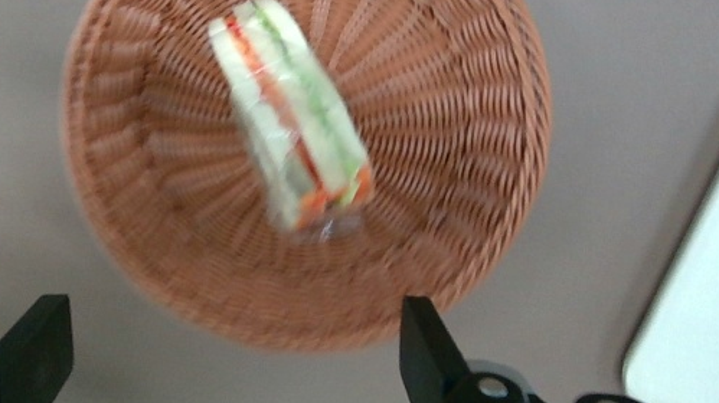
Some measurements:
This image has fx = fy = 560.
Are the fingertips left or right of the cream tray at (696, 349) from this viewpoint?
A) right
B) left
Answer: B) left
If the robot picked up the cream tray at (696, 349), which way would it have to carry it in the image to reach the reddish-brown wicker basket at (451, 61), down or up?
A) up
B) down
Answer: A) up
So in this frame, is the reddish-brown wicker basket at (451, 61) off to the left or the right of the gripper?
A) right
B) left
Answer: A) right
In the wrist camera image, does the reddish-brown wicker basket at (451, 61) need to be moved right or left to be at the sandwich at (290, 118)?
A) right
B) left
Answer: B) left
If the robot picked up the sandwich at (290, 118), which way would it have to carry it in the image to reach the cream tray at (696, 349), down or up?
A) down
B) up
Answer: A) down
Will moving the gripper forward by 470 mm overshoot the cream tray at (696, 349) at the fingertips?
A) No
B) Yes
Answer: B) Yes
